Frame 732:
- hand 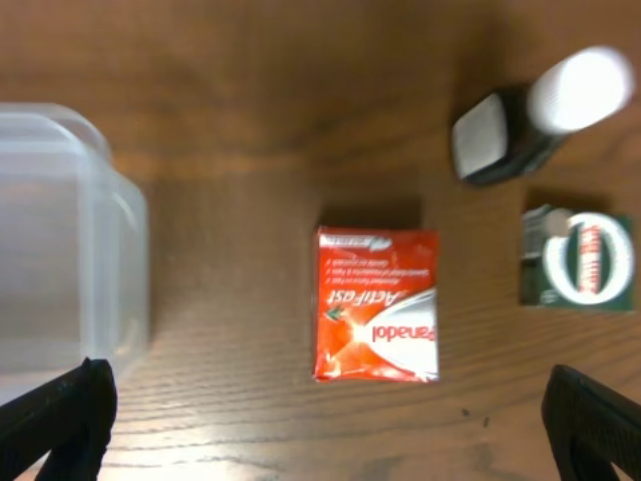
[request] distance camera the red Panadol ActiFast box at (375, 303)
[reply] About 239 mm
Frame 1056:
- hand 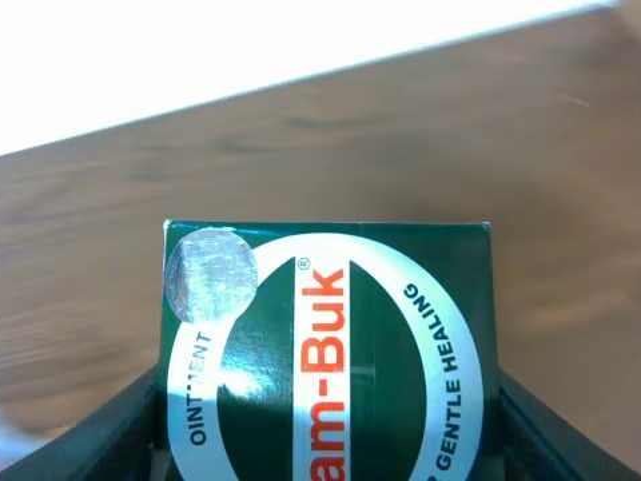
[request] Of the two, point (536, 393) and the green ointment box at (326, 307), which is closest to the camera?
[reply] The green ointment box at (326, 307)
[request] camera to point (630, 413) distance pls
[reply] About 275 mm
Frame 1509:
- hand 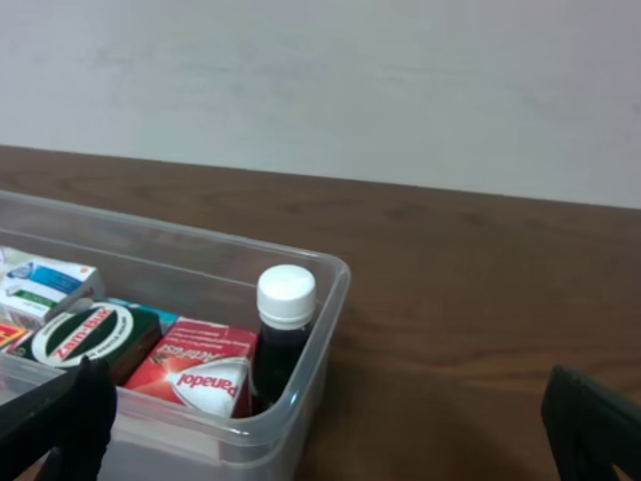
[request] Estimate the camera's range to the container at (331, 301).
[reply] About 236 mm
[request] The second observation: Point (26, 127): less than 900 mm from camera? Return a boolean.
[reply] True
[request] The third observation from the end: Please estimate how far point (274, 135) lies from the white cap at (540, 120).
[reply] About 152 mm
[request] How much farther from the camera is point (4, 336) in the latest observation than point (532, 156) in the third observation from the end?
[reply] 66 mm
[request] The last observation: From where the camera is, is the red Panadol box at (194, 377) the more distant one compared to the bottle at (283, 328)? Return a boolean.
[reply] True
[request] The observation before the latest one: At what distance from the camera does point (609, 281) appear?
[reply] About 324 mm
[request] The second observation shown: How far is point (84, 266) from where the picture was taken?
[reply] About 407 mm
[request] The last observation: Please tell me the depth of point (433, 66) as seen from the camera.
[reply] About 509 mm
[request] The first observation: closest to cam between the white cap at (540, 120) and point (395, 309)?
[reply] The white cap at (540, 120)
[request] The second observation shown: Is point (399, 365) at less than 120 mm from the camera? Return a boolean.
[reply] True
